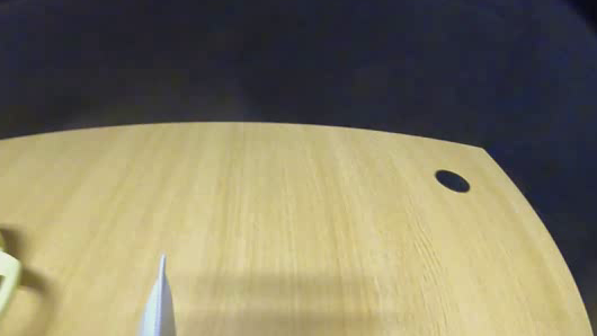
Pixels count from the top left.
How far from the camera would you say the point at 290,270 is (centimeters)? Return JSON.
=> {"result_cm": 31.1}
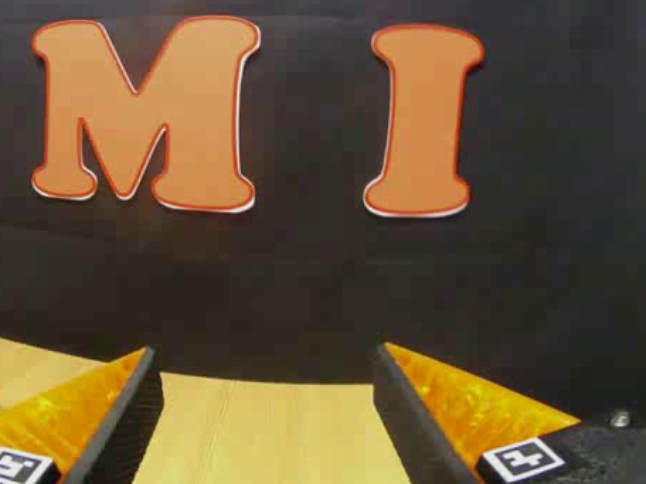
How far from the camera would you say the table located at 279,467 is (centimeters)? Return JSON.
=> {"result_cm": 52.4}
